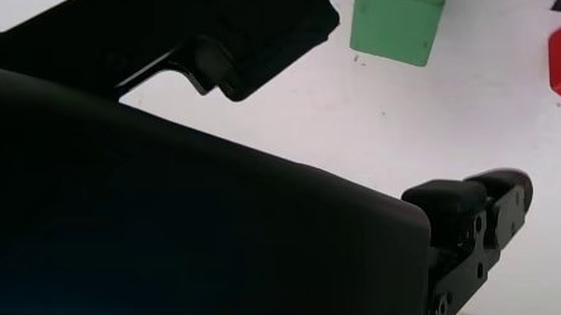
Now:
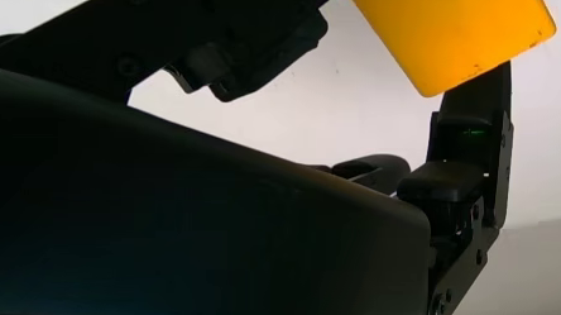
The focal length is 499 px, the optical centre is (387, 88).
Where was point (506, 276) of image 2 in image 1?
out of view
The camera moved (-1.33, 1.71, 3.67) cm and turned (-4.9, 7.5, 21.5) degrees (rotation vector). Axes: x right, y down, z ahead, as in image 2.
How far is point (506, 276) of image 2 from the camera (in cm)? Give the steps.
In image 1: out of view, so can't triangulate
Estimated depth ≈ 71.5 cm
